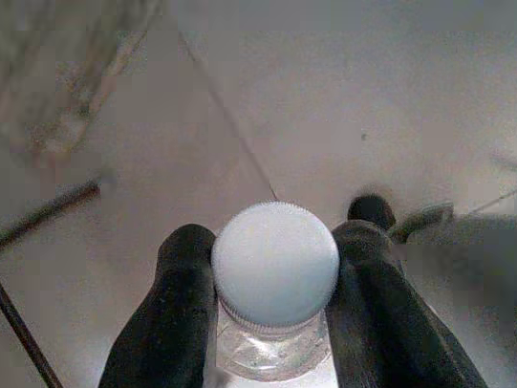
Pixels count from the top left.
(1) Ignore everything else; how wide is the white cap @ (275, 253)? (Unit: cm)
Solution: Maybe 2.7 cm.
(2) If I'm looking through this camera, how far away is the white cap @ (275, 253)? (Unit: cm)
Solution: Maybe 8.6 cm.
